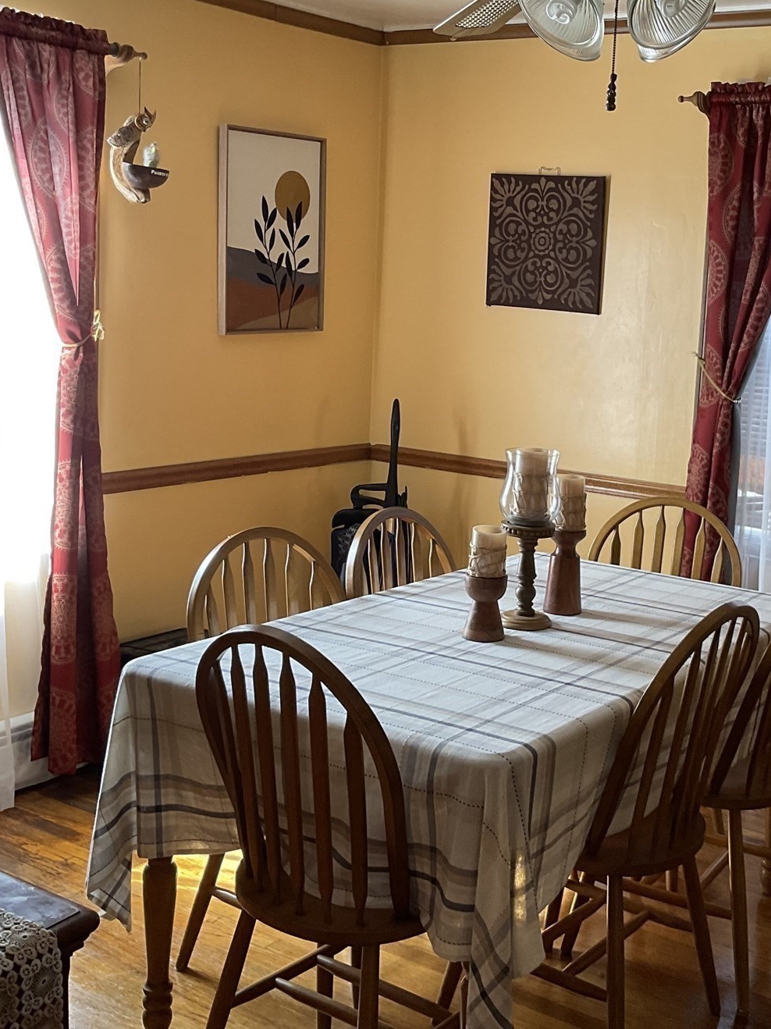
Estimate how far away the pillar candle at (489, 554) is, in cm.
297.0
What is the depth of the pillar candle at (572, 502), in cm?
326.6
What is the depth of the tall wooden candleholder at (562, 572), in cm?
328.5
